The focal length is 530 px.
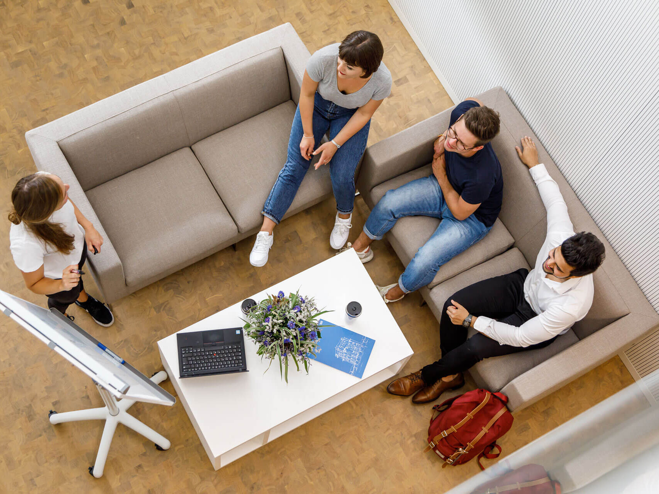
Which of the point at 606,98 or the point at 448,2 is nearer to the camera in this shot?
the point at 606,98

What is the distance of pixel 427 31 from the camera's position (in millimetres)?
3283

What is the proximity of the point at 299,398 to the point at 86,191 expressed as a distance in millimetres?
1407

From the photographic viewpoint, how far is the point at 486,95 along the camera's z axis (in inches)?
106

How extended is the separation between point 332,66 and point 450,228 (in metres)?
0.93

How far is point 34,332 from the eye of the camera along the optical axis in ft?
4.42

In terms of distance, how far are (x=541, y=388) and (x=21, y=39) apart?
11.4 feet

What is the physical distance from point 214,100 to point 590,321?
6.65 feet

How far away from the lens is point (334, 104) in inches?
96.7

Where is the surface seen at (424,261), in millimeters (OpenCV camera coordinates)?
(453, 69, 2502)

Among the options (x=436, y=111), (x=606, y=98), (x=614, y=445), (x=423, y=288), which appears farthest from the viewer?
(x=436, y=111)

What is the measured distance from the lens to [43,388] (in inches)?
97.7

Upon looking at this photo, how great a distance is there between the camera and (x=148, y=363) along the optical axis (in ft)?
8.52

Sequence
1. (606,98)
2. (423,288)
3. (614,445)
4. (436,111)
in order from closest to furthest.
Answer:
(614,445) < (606,98) < (423,288) < (436,111)

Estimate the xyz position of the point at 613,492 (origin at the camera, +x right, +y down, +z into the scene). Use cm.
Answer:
(36, 31, 66)

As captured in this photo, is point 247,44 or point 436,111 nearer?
point 247,44

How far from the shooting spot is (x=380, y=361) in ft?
7.51

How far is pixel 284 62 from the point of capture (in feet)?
8.55

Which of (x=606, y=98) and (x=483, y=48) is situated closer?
(x=606, y=98)

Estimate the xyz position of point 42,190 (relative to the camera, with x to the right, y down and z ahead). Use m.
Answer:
(-0.94, -0.19, 1.73)

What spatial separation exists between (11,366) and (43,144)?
1077mm

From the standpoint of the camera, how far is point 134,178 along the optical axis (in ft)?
8.40

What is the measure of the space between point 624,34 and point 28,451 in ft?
10.1
